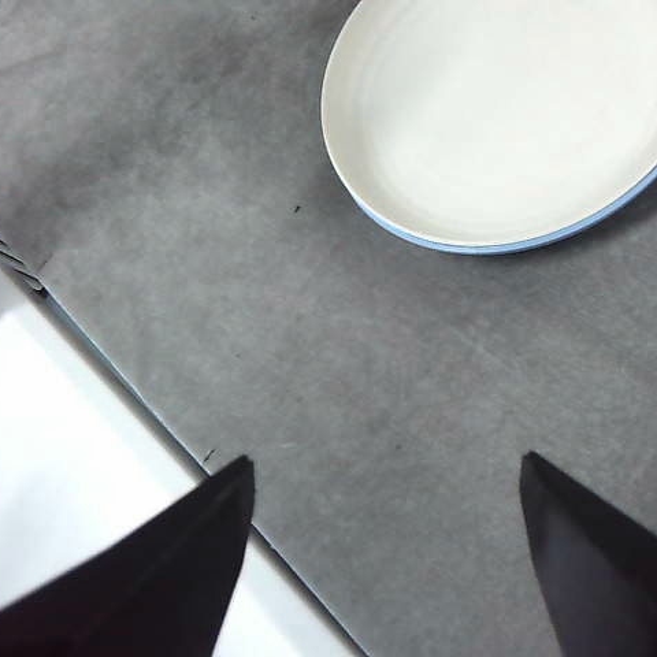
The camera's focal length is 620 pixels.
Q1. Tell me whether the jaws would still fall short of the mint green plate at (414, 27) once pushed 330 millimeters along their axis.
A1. Not in the image

